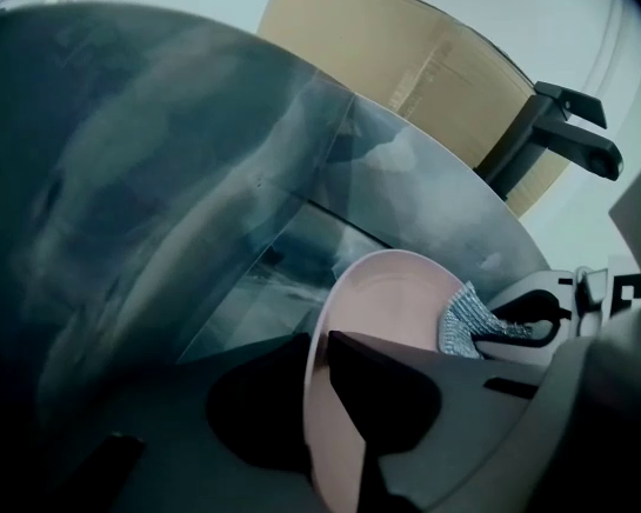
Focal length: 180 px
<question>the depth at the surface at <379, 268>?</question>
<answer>142 mm.</answer>
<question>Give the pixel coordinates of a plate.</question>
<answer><388, 305></answer>
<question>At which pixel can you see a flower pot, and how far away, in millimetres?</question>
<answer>This image doesn't seem to have a flower pot in it.</answer>
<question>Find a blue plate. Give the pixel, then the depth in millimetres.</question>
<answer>I'd need a view that shows the blue plate, and this one doesn't.</answer>
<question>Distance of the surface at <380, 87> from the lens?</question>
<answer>191 mm.</answer>
